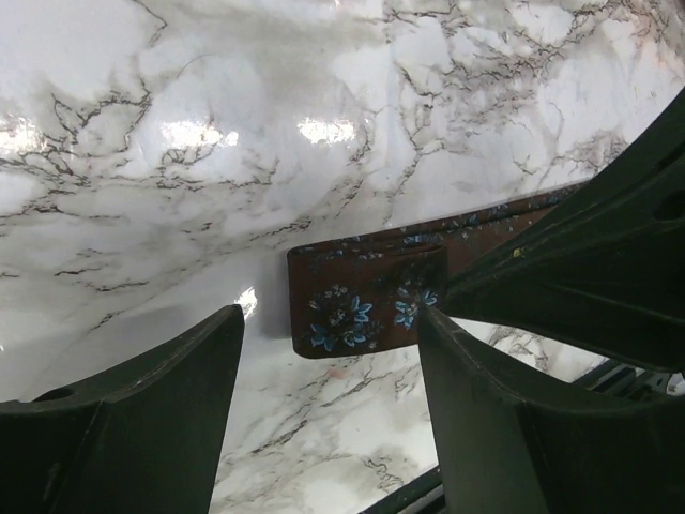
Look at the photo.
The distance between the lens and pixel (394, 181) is 0.23 meters.
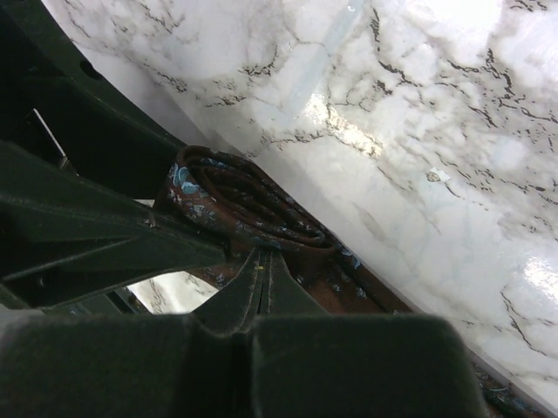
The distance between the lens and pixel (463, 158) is 0.12 meters.
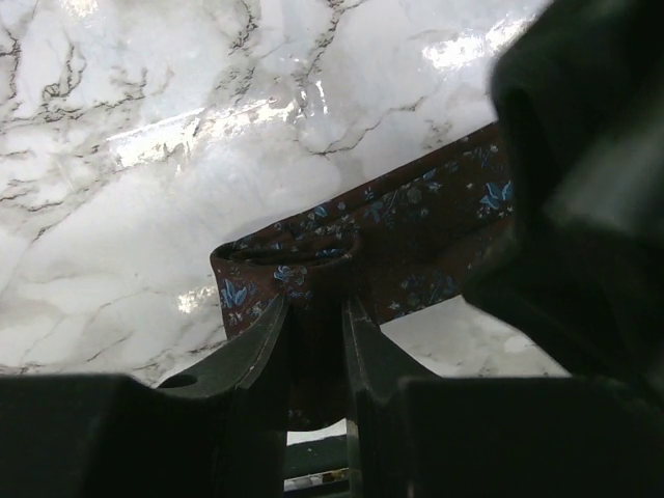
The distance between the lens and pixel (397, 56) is 0.17 meters.
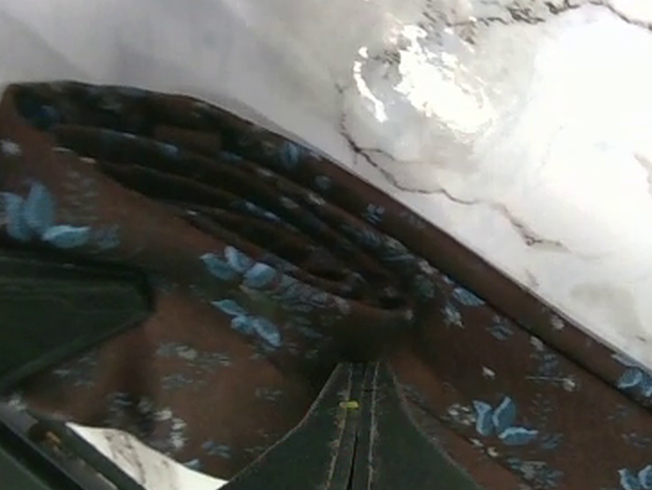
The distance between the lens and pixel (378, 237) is 0.15 meters.
